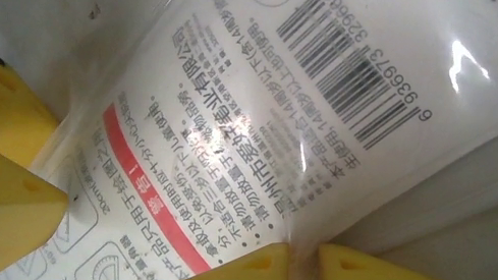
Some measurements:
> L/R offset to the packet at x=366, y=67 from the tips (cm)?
right 1.2 centimetres
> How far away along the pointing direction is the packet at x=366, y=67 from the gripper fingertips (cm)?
1.0 centimetres
